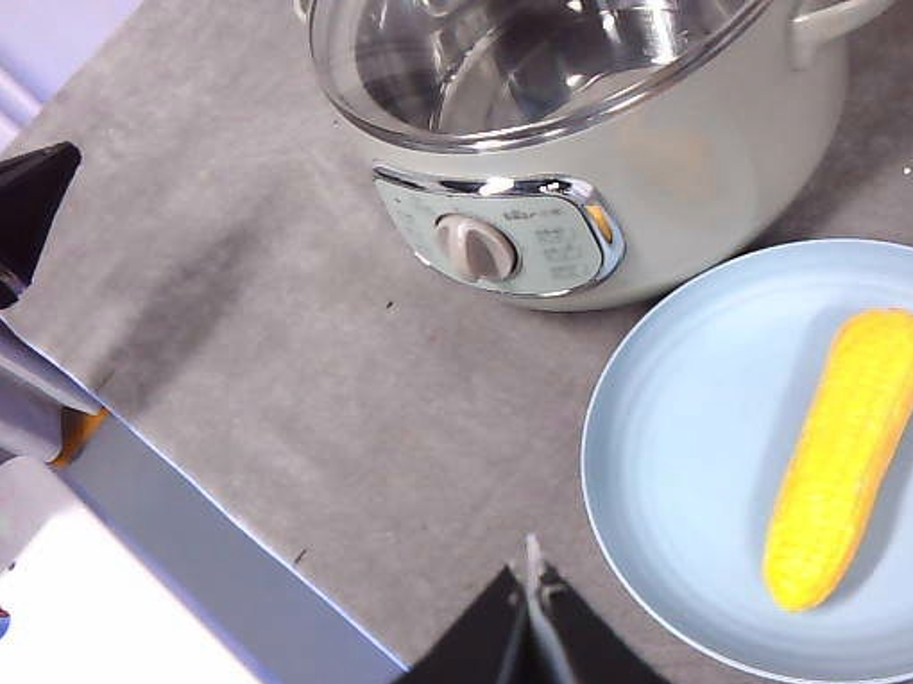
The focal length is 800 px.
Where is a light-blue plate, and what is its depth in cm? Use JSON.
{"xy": [700, 401], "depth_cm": 38.3}
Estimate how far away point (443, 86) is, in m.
0.454
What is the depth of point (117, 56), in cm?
71.6
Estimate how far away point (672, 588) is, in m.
0.344
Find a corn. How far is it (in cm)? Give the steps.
Pixel: (879, 362)
Edges: (778, 602), (901, 310)
Size in the image = sqrt((901 - 778)**2 + (602 - 310)**2) = 317 px
Actual size ~ 12.9 cm
Distance from the camera = focal length * actual size / size in the image = 800 * 12.9 / 317 = 32.6 cm
